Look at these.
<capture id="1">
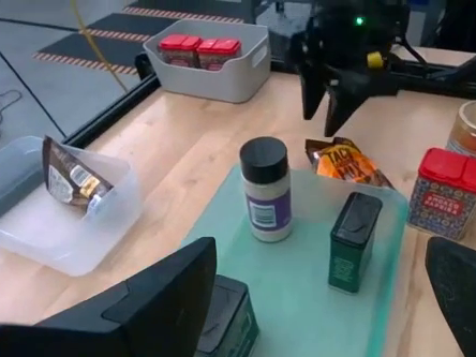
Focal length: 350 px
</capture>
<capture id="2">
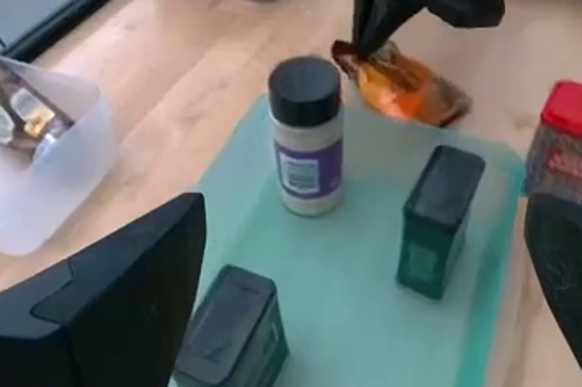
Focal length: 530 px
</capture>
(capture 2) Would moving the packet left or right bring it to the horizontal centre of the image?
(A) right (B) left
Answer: B
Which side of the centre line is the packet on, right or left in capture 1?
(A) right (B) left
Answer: B
